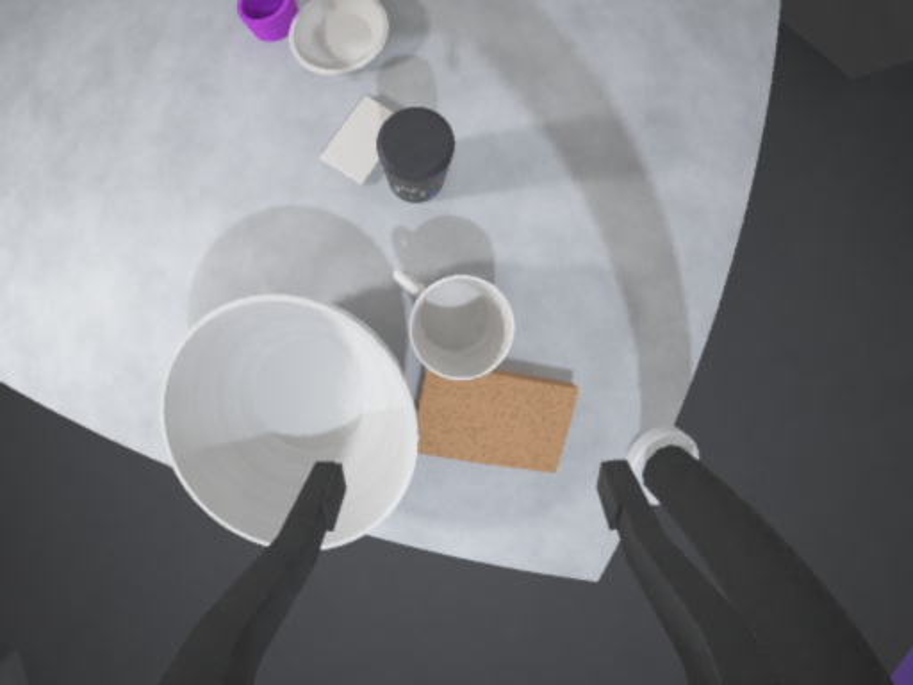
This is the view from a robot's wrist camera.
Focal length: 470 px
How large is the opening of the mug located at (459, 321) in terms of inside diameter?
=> ~0.079 metres
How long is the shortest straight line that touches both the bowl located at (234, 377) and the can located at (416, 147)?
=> ~0.101 metres
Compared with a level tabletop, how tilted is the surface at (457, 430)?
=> ~0 degrees
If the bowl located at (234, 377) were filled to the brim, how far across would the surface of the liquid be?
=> ~0.207 metres
